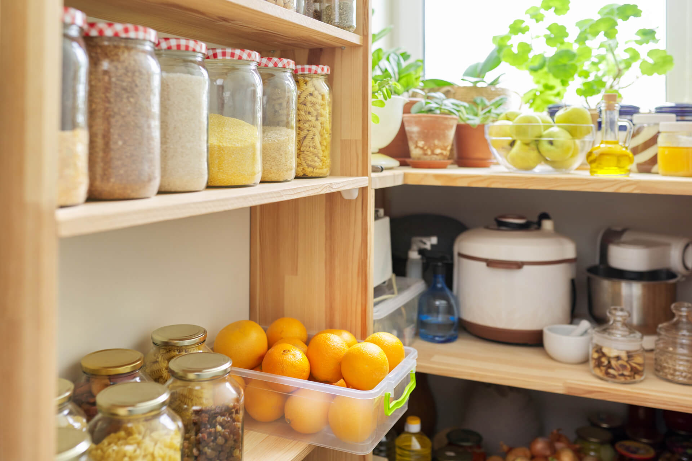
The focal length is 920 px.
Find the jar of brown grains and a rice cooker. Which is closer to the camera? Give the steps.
Jar of brown grains: at (123, 111), depth ≈ 107.7 cm
Rice cooker: at (514, 279), depth ≈ 195.9 cm
Compare the depths: 107.7 < 195.9
Closer to the camera: jar of brown grains
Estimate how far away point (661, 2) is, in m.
2.254
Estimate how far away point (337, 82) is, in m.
1.598
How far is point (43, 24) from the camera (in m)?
0.959
